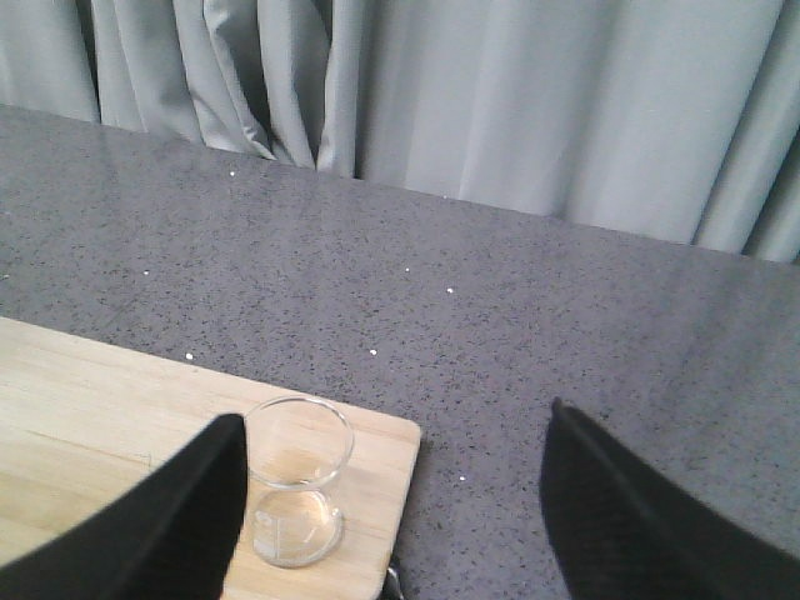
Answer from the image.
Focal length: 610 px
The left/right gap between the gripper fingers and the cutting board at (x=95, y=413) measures 16 cm left.
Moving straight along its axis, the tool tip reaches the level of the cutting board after 19 cm.
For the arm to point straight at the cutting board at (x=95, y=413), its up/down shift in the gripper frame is 11 cm down.
